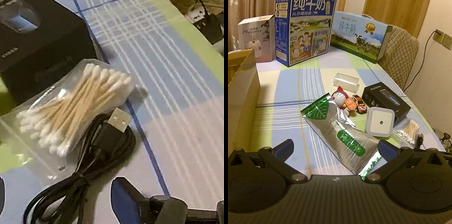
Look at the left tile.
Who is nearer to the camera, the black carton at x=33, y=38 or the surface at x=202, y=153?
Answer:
surface at x=202, y=153
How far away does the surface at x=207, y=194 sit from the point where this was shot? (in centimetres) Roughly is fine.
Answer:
18
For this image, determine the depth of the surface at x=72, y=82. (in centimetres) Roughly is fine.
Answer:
23
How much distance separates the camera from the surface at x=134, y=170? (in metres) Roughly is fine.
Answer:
0.20
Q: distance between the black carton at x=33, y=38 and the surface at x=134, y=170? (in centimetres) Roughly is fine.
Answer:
13
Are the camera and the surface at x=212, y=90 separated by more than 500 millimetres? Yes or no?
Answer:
no
